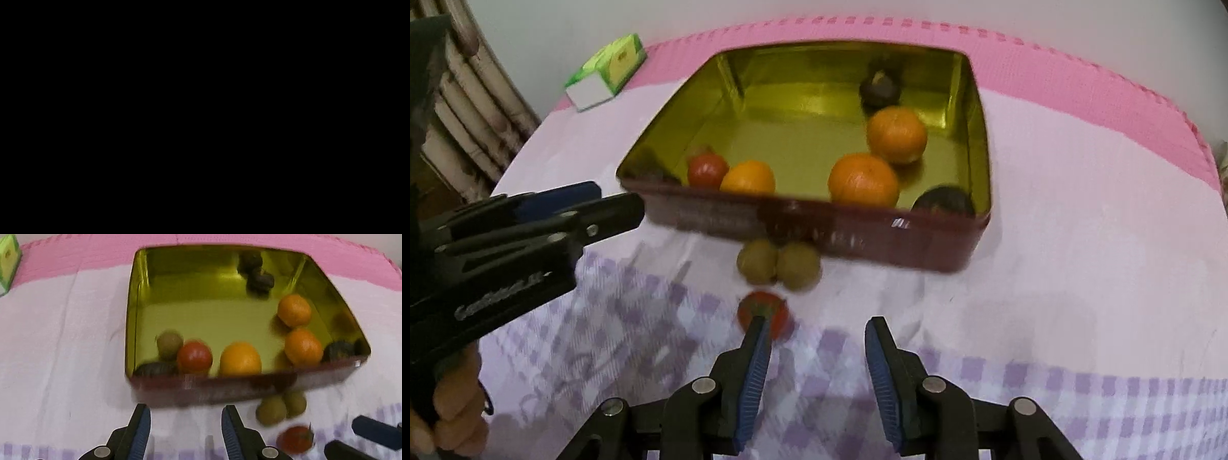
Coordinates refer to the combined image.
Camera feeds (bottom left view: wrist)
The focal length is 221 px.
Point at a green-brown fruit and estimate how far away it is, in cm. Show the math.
Position in the image: (169, 343)
Edge pixels: (156, 345), (183, 345)
Size in the image = 183 - 156 = 27 px
Physical size: about 2.4 cm
Depth = focal length * physical size / size in the image = 221 * 2.4 / 27 = 19.6 cm
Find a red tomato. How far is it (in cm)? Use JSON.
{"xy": [295, 438], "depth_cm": 15.1}
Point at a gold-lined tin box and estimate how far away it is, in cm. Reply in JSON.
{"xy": [130, 311], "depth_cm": 19.0}
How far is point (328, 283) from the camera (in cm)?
22.7
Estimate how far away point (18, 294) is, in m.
0.273
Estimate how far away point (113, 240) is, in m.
0.341
